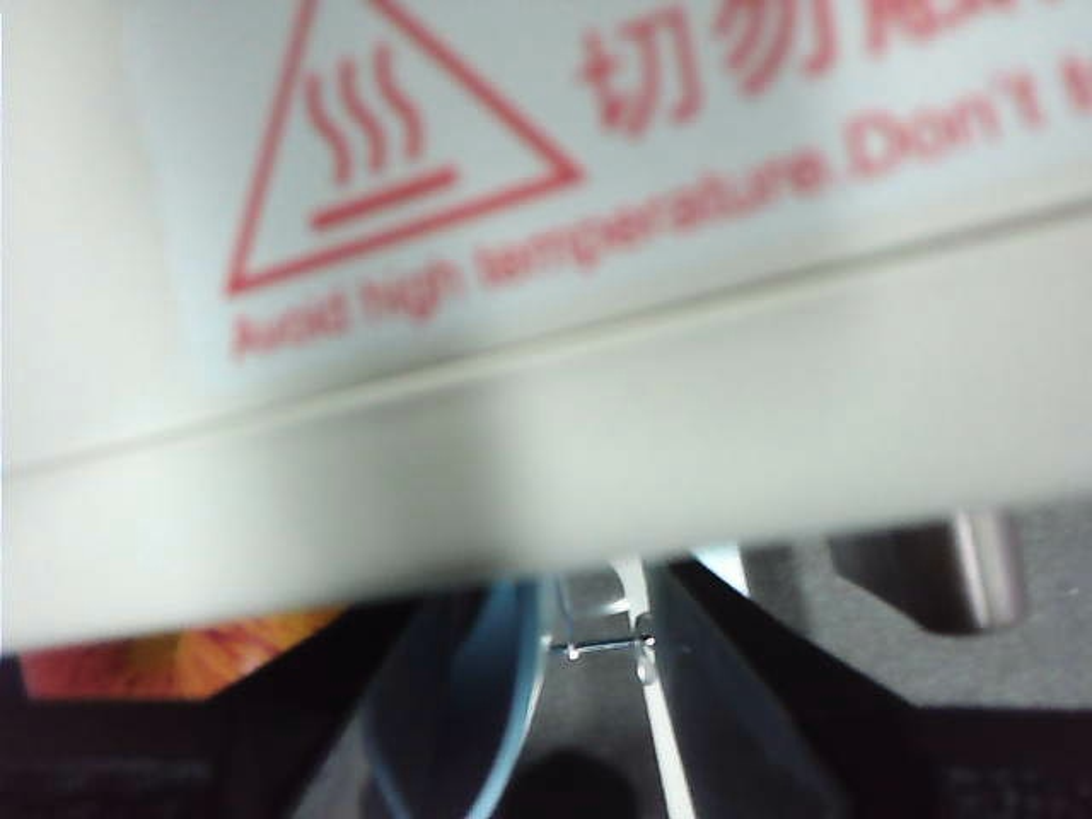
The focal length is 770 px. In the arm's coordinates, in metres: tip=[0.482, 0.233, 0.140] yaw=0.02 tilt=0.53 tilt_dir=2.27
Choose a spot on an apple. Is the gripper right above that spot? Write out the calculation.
Apple: pixel (152, 657)
Where the gripper would land: (559, 555)
Offset right in the picture ≈ -0.056 m
Offset up in the picture ≈ -0.015 m
Picture right, in the arm's axes = (cos(yaw), sin(yaw)) = (cos(0.02), sin(0.02)) = (1.000, 0.020)
Picture up, in the arm's axes = (-sin(yaw), cos(yaw)) = (-0.020, 1.000)
Move = offset right × picture right + offset up × picture up = -0.056 × (1.000, 0.020) + (-0.015) × (-0.020, 1.000) = (-0.056, -0.016) m
Target = tip + move = (0.482, 0.233) + (-0.056, -0.016) = (0.426, 0.217) m
Distance to move = √((-0.056)² + (-0.016)²) = 0.058 m
Lined up (within 0.02 m)? 0.058 ≥ 0.02, so no
